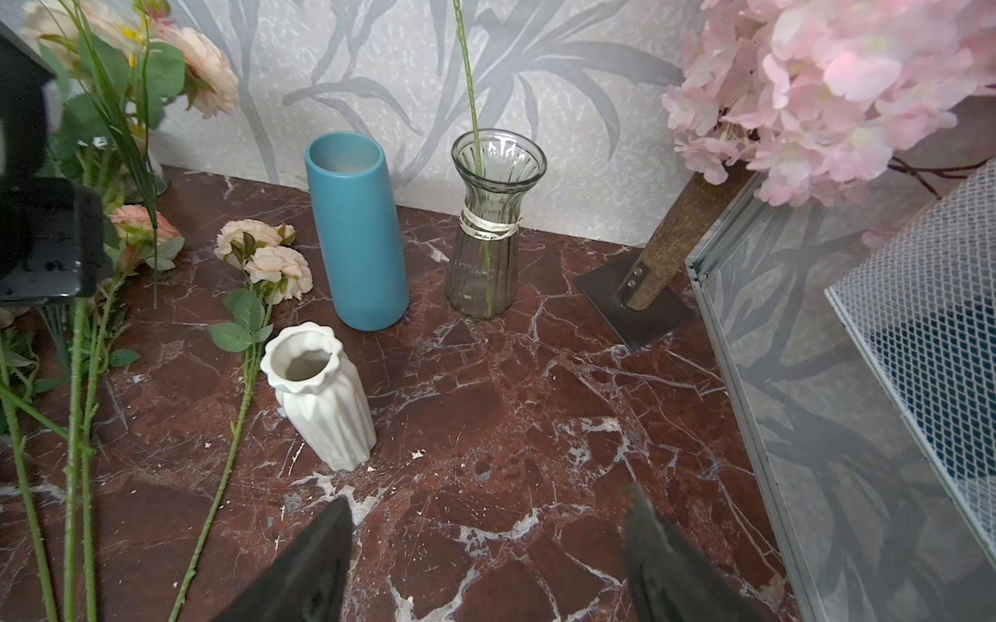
[request] Which is the closer of the two, the marble at pixel (523,418) or the blue vase?
a) the marble b) the blue vase
[reply] b
[request] Would you mind estimating how wide the blue vase is?
a) 0.082 m b) 0.054 m
[reply] a
